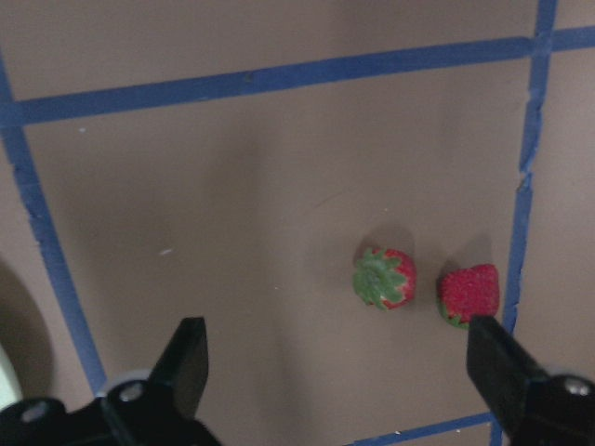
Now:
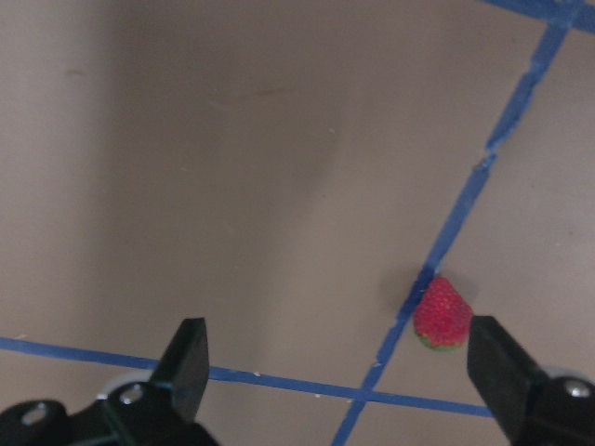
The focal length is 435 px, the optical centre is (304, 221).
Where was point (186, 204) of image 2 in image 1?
[291, 317]
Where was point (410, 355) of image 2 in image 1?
hidden
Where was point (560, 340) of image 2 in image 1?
out of view
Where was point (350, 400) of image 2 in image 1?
[489, 423]
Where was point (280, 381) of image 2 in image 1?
[420, 431]
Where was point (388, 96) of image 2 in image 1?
[423, 166]
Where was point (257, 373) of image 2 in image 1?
[397, 432]
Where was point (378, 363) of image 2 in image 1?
hidden
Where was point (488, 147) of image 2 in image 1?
[522, 169]
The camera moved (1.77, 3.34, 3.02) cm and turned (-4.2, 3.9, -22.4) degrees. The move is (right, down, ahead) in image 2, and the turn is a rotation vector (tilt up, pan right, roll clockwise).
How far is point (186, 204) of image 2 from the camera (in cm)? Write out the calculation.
Match in image 1: (291, 317)
Lens distortion: small
Without the rotation = (291, 317) rotated by (4.2, -3.9, 22.4) degrees = (233, 268)
Parallax in y = 268 - 204 = 64 px
Pixels from centre = 268 - 221 = 47 px
Depth = (focal length * move down - pixels from centre * move ahead) / parallax = (435 * 3.34 - 47 * 3.02) / 64 = (1452.9 - 141.94) / 64 = 1310.96 / 64 = 20.5 cm
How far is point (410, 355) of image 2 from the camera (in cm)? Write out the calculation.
Match in image 1: hidden, so can't triangulate
Estimated depth ~ 26.8 cm
